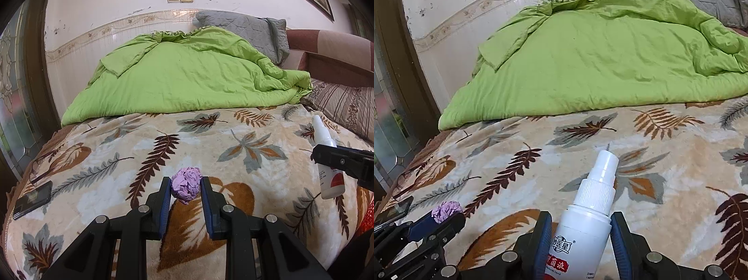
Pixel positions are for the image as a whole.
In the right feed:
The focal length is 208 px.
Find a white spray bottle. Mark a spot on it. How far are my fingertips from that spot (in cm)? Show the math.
Where the fingertips would meet: at (581, 221), depth ~ 12.9 cm
White spray bottle: at (579, 240), depth ~ 9.9 cm
Ahead = object depth - fingertip depth = 9.9 - 12.9 = -3.0 cm
Right of the fingertips ~ -0.1 cm
Down from the fingertips ~ 0.2 cm
Distance = sqrt(ahead**2 + right**2 + down**2) = sqrt((-3.0)**2 + (-0.1)**2 + 0.2**2) = 3.0 cm
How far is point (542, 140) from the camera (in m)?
0.46
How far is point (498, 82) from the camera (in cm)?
59.8
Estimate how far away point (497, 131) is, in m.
0.55
